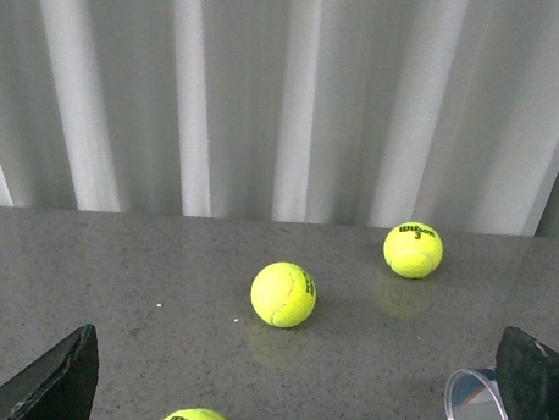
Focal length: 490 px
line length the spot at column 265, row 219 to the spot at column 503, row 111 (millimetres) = 346
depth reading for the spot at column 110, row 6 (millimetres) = 570
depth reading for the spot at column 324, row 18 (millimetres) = 573
